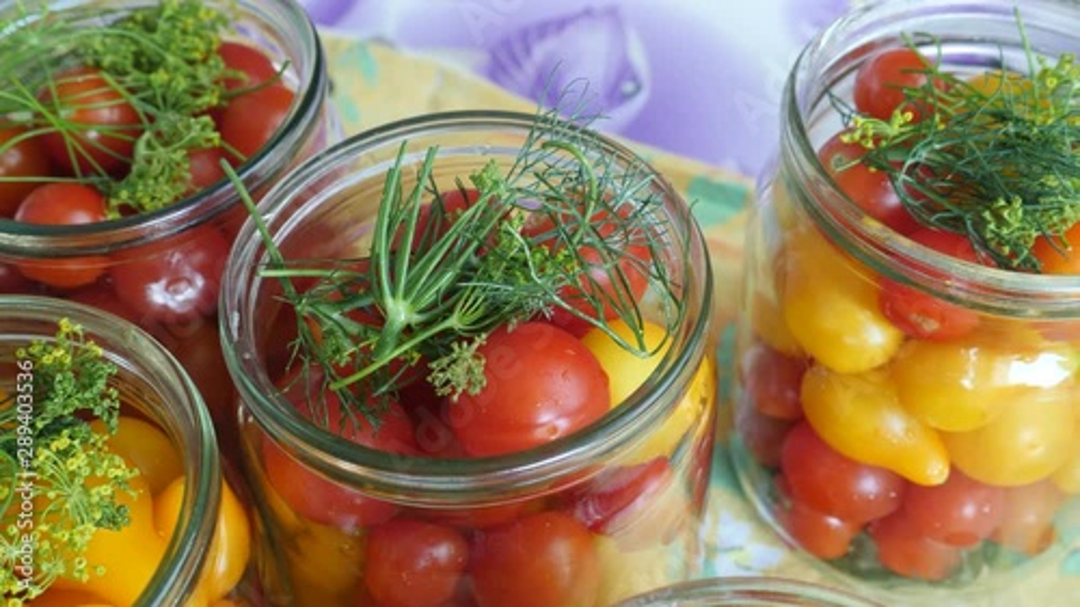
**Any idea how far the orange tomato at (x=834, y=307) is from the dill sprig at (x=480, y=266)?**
8.2 cm.

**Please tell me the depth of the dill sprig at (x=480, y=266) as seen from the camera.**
33.8 cm.

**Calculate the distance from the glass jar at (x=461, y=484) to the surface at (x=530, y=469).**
1.2 cm.

